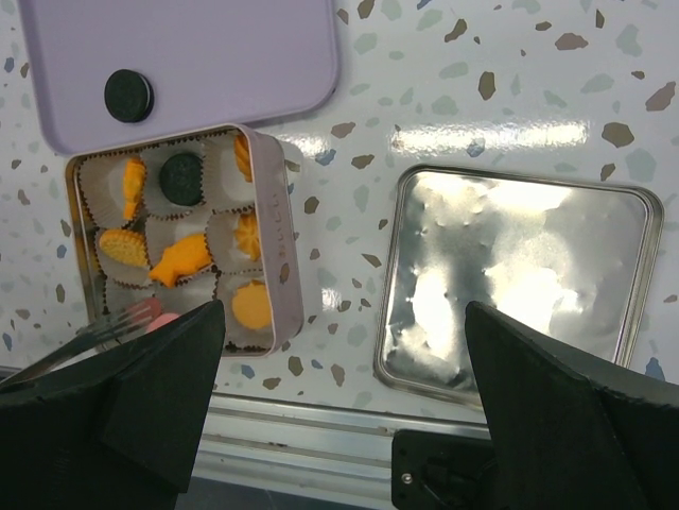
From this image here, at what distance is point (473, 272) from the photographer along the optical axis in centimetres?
33.0

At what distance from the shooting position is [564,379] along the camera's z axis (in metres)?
0.081

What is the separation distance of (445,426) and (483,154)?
0.735 feet

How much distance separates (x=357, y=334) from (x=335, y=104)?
0.633 ft

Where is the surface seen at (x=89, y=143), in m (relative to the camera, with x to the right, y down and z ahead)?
(-0.254, -0.115, 0.405)

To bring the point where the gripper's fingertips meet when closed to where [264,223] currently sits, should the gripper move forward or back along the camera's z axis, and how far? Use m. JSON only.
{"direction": "forward", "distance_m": 0.167}

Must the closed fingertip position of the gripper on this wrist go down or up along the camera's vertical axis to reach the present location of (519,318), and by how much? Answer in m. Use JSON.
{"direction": "down", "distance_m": 0.026}

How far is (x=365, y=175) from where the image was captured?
0.343 m

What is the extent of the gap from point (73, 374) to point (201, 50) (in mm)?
359

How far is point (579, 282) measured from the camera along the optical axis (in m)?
0.310

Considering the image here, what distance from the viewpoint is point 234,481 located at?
1.340 ft

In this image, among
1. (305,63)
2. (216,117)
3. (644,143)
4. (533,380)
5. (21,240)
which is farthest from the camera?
(21,240)

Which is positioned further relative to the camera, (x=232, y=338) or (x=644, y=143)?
(x=232, y=338)

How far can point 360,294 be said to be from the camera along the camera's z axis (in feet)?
1.169

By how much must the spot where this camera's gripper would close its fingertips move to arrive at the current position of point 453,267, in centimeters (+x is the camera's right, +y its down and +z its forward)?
(8.5, -1.3, 18.4)

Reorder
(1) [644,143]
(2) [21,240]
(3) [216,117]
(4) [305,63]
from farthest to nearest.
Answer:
1. (2) [21,240]
2. (3) [216,117]
3. (4) [305,63]
4. (1) [644,143]

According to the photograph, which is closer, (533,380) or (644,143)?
(533,380)

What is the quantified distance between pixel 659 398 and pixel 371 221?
0.951 ft

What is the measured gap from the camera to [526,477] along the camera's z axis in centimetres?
9.9

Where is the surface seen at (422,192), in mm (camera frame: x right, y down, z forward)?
(59, -55, 332)

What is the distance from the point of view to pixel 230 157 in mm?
347

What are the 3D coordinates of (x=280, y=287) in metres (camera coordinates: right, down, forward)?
(-0.054, 0.021, 0.334)

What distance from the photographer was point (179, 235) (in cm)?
37.8

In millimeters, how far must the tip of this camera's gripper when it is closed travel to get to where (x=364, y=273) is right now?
204

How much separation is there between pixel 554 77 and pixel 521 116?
0.112 feet

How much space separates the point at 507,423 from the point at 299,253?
0.898 feet

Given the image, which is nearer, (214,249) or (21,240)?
(214,249)
